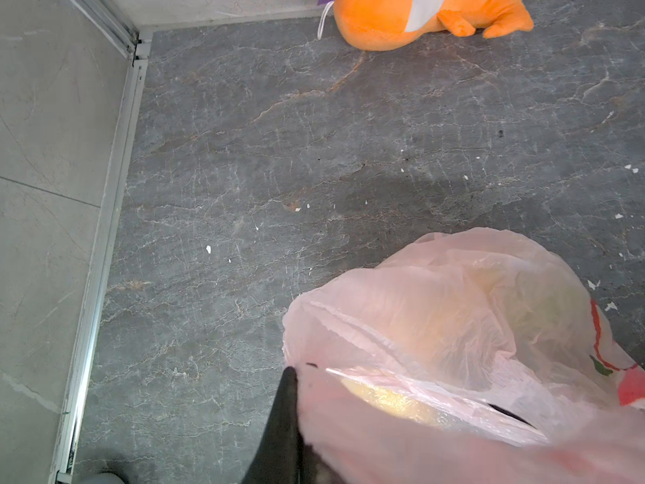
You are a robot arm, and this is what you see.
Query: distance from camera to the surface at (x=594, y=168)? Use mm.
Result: 322 millimetres.
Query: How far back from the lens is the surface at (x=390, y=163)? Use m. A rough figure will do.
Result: 0.34 metres.
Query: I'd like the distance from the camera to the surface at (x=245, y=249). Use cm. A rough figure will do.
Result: 35 centimetres.
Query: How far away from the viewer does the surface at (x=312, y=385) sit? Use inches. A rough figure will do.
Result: 3 inches.
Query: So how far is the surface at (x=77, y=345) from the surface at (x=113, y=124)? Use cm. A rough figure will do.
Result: 34 centimetres.
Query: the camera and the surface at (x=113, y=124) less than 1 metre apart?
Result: Yes.
